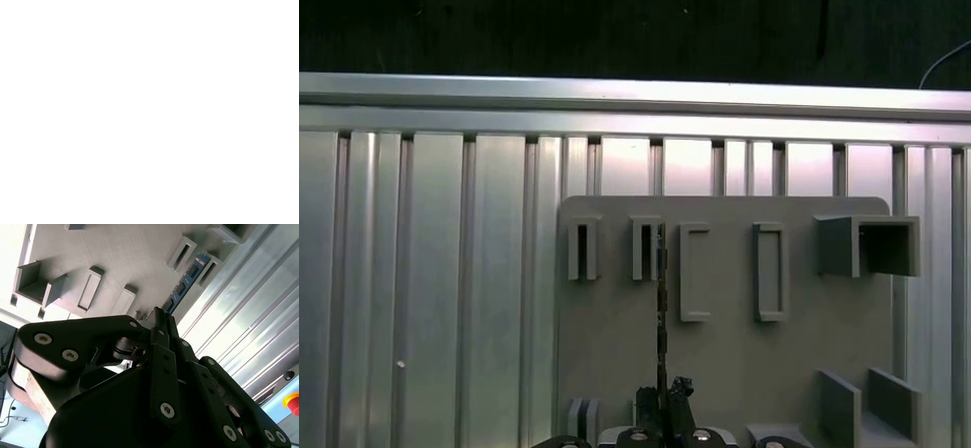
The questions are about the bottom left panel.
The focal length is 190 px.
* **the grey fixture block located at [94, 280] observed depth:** 227 mm
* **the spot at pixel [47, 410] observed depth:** 68 mm
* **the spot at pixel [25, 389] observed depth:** 79 mm
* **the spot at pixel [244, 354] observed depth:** 298 mm
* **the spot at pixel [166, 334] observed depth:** 130 mm
